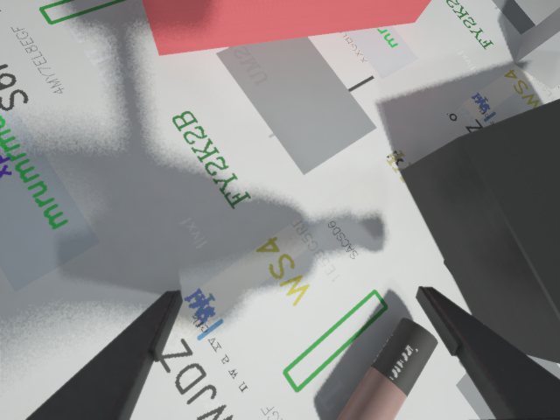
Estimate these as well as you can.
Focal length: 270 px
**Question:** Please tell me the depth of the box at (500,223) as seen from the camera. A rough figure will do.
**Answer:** 12 centimeters

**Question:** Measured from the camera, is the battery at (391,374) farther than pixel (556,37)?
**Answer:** no

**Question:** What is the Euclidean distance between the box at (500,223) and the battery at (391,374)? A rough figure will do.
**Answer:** 8 centimeters

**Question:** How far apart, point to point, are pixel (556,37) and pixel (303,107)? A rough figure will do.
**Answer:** 18 centimeters

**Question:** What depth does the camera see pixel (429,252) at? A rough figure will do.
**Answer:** 16 centimeters

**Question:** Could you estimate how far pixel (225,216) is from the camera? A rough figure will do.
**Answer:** 14 centimeters

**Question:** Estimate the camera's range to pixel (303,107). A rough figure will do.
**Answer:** 16 centimeters

